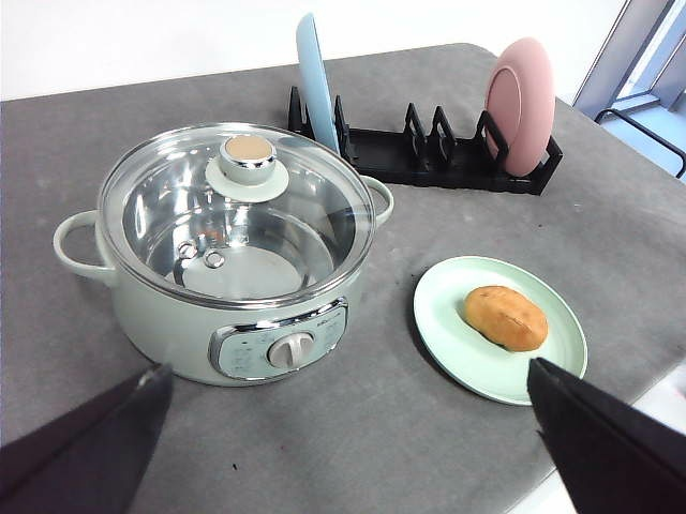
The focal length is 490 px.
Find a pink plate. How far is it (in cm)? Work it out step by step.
Pixel: (520, 102)
Endpoints: (519, 40), (519, 176)
Span in the image = 176 - 40 = 136 px
Physical span: about 19.2 cm
Depth = focal length * physical span / span in the image = 490 * 19.2 / 136 = 69.2 cm
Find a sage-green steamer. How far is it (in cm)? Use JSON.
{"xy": [230, 252], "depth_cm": 53.8}
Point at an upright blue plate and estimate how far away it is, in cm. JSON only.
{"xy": [313, 80], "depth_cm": 59.2}
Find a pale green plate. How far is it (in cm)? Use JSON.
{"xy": [450, 333], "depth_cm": 55.8}
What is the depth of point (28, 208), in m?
0.574
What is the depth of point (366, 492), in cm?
42.2
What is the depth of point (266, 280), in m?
0.525
